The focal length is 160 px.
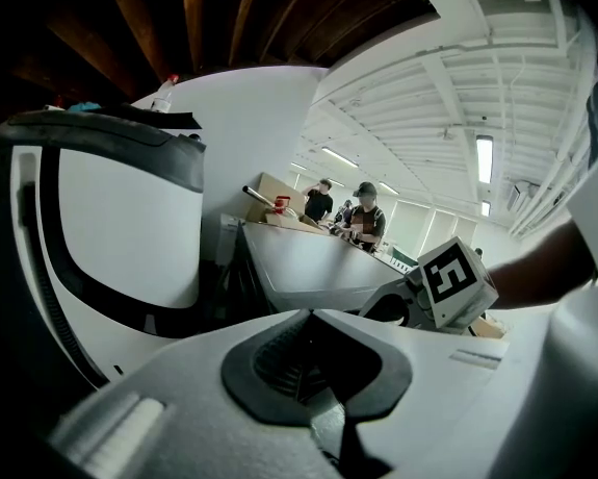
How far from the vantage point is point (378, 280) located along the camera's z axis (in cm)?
45.2

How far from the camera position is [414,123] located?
168.8 centimetres

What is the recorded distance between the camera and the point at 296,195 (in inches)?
68.66

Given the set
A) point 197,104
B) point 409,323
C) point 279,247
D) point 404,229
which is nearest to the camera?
point 409,323

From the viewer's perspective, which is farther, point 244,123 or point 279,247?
point 244,123

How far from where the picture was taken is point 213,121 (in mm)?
1106

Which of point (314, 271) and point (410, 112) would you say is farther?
point (410, 112)

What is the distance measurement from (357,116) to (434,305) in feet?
10.48

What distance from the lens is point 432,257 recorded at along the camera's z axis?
0.16 m

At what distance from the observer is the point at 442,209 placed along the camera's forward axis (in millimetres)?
4594

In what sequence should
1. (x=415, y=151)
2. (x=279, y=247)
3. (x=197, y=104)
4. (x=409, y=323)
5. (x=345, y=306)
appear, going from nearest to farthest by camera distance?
(x=409, y=323), (x=345, y=306), (x=279, y=247), (x=197, y=104), (x=415, y=151)

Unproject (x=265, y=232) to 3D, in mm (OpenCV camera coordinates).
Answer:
(-126, -25, 589)

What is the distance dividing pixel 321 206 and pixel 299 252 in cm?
275.0

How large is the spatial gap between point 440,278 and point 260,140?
171.5cm

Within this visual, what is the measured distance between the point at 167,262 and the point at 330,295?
0.34 metres

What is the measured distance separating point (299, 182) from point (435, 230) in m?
5.75

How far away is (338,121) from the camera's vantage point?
2279 millimetres

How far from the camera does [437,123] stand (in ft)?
4.61

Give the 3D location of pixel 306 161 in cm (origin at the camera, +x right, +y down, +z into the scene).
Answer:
(23.8, -279.4, 526.2)

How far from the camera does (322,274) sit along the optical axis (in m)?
0.40

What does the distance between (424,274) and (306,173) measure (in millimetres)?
6039

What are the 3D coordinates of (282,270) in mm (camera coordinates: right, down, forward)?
(-38, 69, 351)

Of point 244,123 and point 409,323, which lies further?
point 244,123
